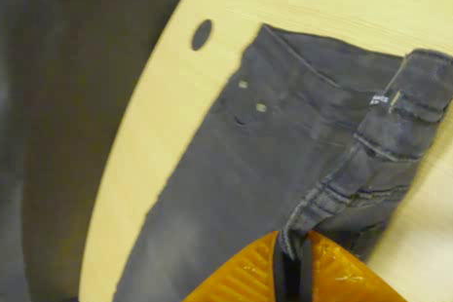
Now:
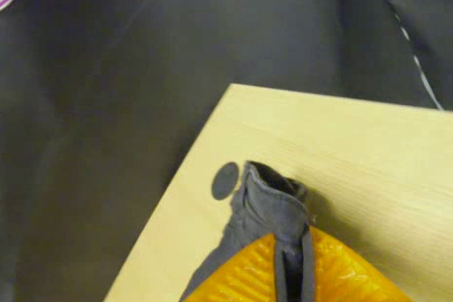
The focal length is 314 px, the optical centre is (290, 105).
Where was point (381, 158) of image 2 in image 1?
[312, 3]
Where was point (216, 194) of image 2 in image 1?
[194, 46]
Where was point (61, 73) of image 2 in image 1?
out of view
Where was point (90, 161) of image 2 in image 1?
[88, 38]
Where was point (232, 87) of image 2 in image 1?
out of view
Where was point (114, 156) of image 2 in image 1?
[108, 32]
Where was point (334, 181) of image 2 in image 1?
[279, 22]
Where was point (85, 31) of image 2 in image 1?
out of view
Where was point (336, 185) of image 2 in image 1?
[280, 25]
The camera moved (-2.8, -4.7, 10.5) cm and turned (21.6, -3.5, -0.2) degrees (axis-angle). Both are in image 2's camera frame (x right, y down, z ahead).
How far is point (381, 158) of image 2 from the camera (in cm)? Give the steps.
In image 1: (312, 3)
Lens distortion: too large to triangulate
Depth ≈ 24.7 cm
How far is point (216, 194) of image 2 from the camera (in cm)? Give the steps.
In image 1: (194, 46)
Lens distortion: too large to triangulate
Depth ≈ 37.5 cm
